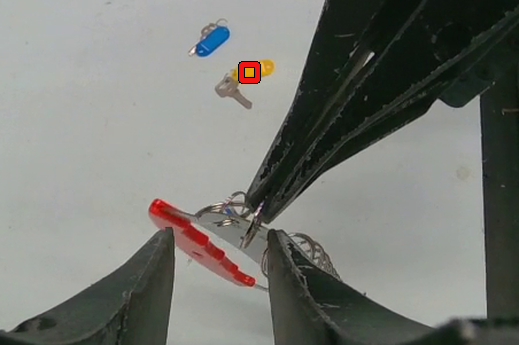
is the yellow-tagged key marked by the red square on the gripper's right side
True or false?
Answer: true
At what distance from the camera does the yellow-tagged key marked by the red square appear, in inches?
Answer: 19.8 in
